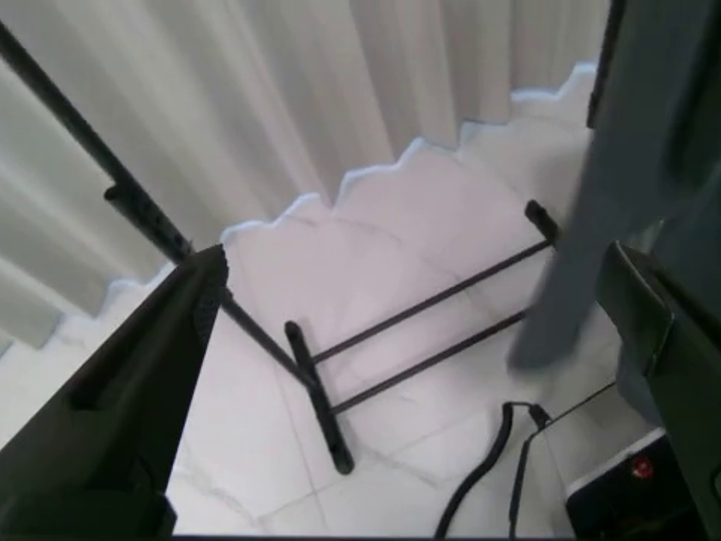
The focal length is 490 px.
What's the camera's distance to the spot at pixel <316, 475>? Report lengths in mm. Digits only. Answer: 1060
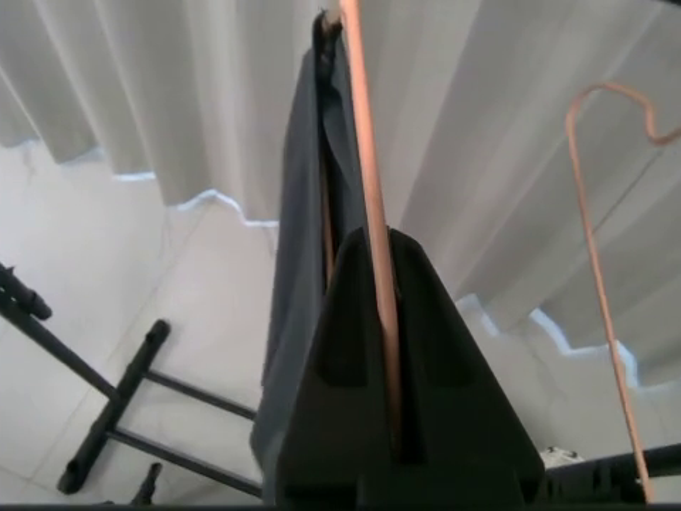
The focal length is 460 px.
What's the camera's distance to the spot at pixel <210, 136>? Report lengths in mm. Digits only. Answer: 1114
